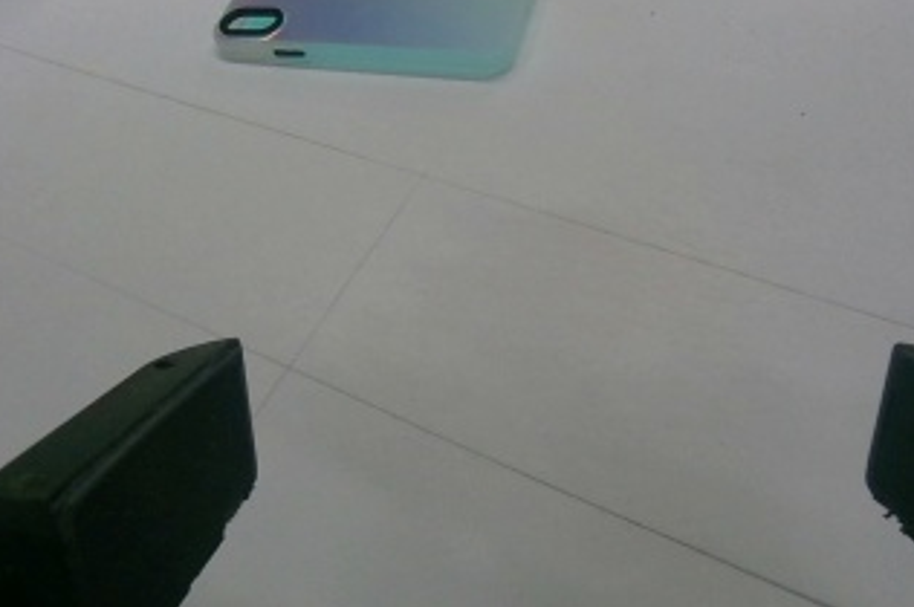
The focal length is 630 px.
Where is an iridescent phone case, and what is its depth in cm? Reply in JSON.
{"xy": [435, 30], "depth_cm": 28.5}
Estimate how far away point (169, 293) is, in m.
0.23
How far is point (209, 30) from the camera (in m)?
0.31
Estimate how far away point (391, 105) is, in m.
0.27
